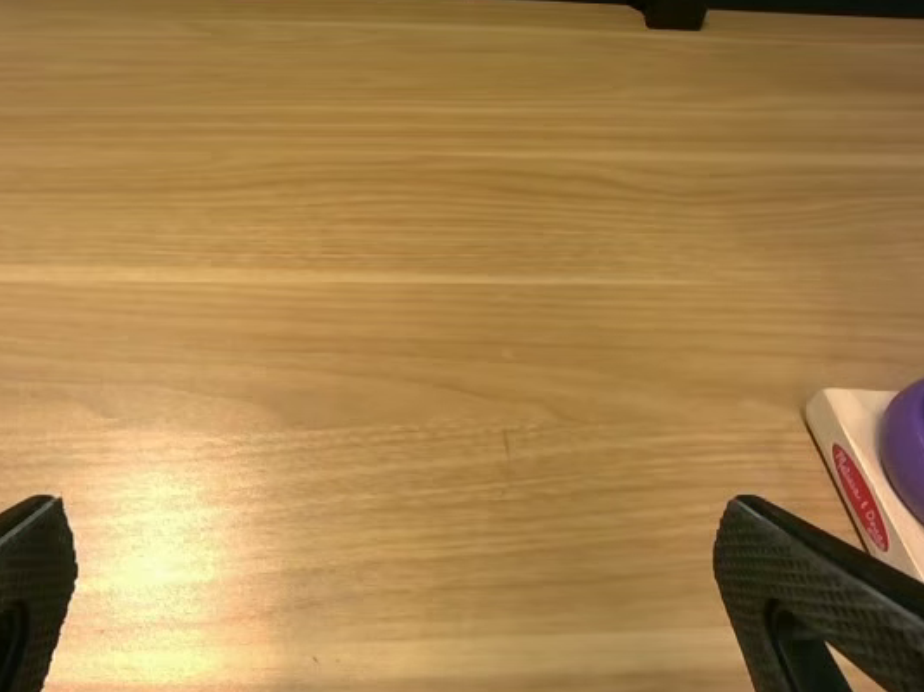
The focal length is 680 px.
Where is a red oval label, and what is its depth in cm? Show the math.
Pixel: (859, 499)
Edge pixels: (833, 445), (885, 550)
Size in the image = √((885 - 833)² + (550 - 445)²) = 117 px
Physical size ≈ 3.8 cm
Distance = focal length · physical size / size in the image = 680 · 3.8 / 117 = 22.1 cm
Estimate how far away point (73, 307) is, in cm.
28.6
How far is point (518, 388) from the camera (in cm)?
26.9
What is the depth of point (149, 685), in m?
0.185
